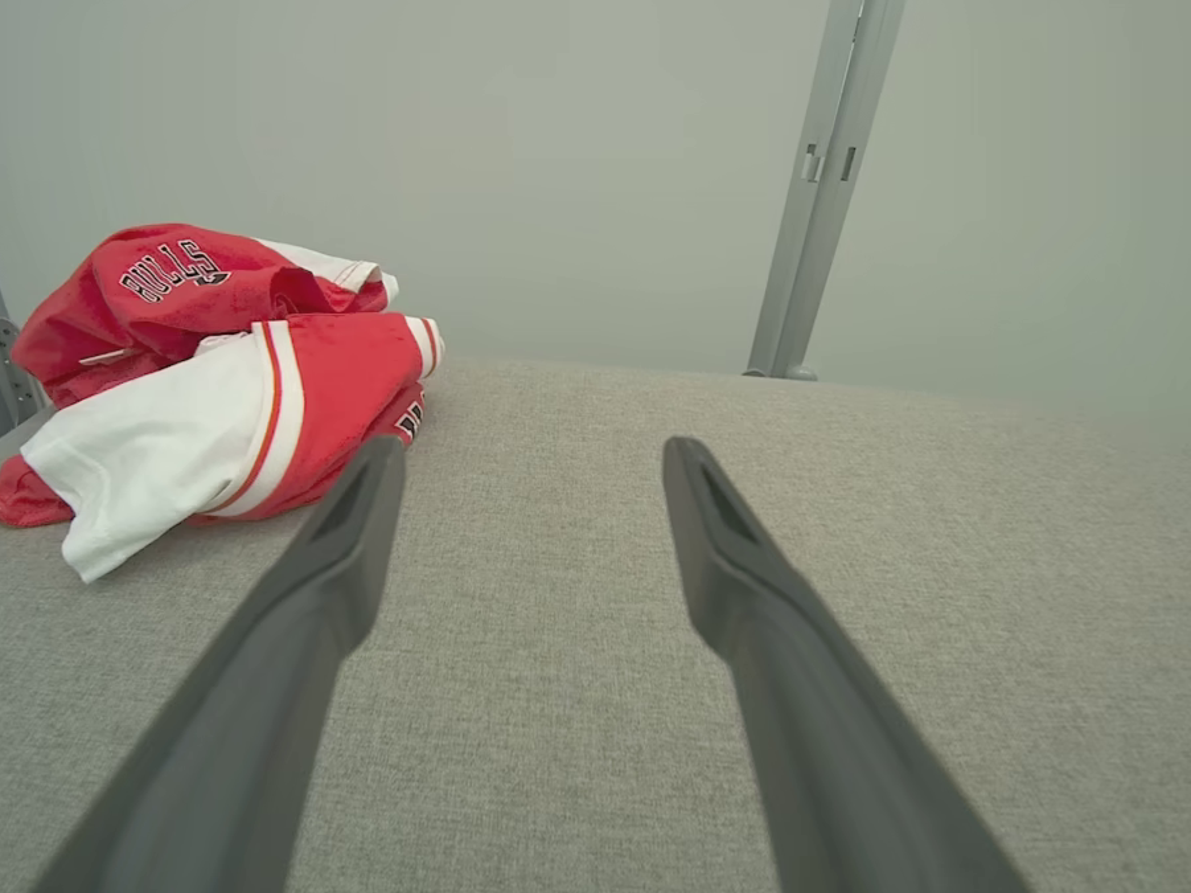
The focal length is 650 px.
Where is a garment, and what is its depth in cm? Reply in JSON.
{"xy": [224, 438], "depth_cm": 27.7}
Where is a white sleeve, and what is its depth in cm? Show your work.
Pixel: (140, 454)
Edge pixels: (64, 500), (267, 410)
Span in the image = sqrt((267 - 64)**2 + (500 - 410)**2) = 222 px
True span ~ 10.1 cm
Distance = focal length * true span / span in the image = 650 * 10.1 / 222 = 29.6 cm
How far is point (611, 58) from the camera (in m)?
0.584
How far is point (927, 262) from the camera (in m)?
0.660
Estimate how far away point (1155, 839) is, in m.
0.195
